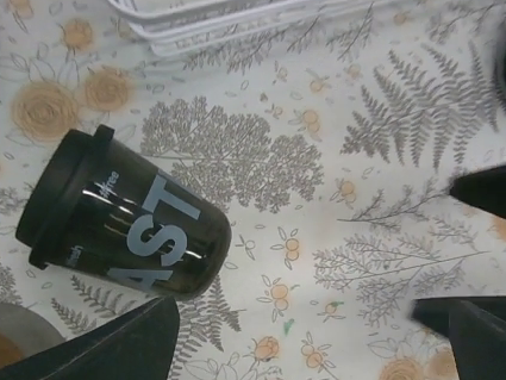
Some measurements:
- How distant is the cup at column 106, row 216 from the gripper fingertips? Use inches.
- approximately 5.8 inches
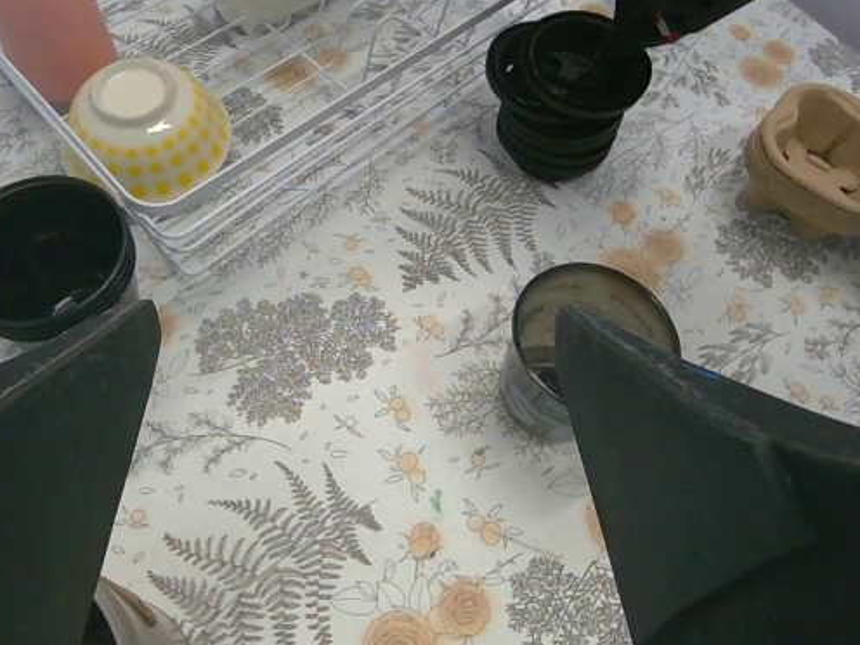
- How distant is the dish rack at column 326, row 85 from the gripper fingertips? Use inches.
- approximately 17.6 inches
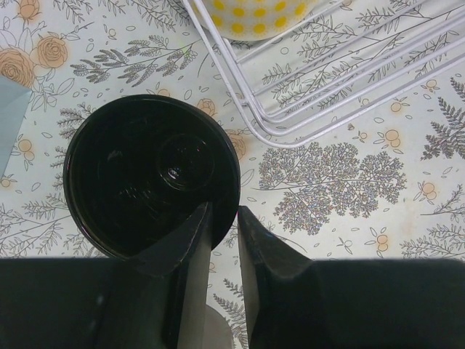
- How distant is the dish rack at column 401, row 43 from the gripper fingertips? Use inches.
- approximately 8.4 inches
